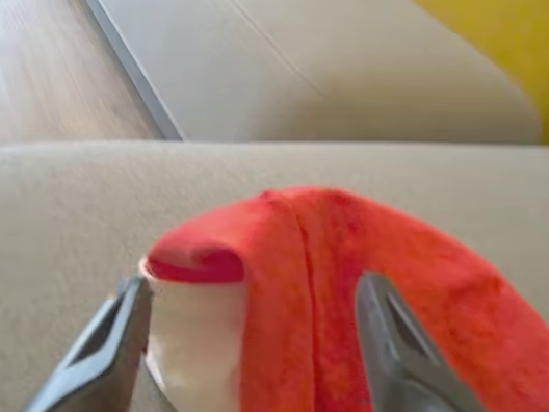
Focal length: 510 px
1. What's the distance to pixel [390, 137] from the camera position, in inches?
27.4 in
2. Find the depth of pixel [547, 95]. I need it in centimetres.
96.5 cm
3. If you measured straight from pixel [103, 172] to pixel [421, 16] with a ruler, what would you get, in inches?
32.5 in
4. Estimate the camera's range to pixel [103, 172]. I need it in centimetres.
32.7 cm
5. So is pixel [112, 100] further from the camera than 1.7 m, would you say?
no
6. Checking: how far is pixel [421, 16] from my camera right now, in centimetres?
97.7 cm
